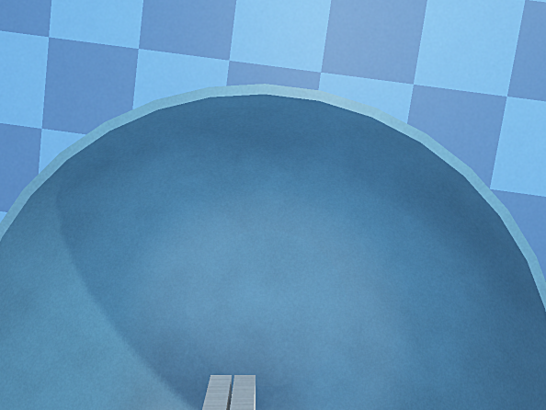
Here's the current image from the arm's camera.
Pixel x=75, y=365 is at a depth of 19.8 centimeters.
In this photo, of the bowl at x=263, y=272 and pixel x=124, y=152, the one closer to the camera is pixel x=124, y=152.
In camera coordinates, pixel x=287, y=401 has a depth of 22.9 centimeters.
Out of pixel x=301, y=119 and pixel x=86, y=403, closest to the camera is pixel x=301, y=119.
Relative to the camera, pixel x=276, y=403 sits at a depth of 22.9 centimeters.
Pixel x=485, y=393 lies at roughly 17.8 centimeters from the camera.
